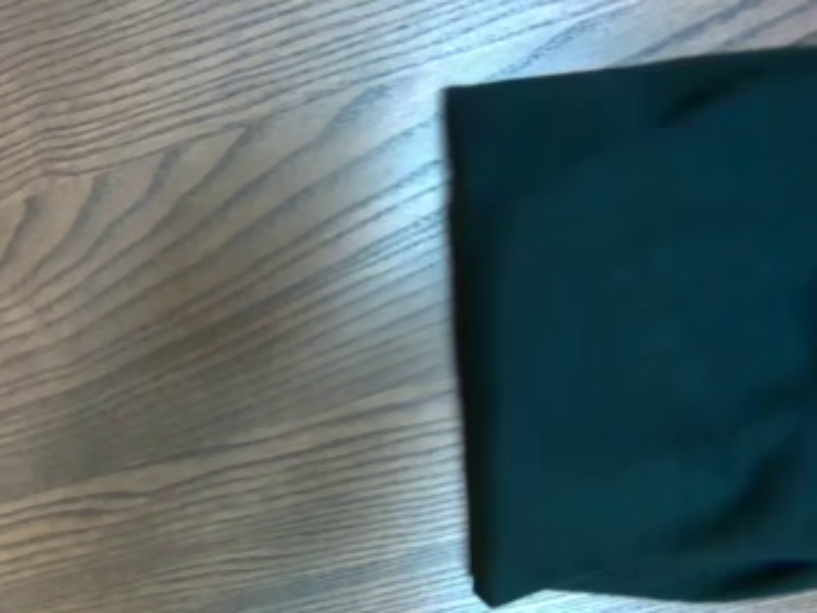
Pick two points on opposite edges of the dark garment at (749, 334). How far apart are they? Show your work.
True span: about 22.2 cm
Opposite edges: (749, 53), (749, 595)
Apparent span = 595 - 53 = 542 px
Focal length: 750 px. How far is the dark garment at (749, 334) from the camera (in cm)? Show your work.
Depth = focal length * true span / apparent span = 750 * 22.2 / 542 = 30.7 cm
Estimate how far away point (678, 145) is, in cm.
28.4
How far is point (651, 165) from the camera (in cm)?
28.6
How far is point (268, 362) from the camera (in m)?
0.313
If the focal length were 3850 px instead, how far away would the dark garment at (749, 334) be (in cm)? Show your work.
Depth = focal length * true span / apparent span = 3850 * 22.2 / 542 = 157.7 cm
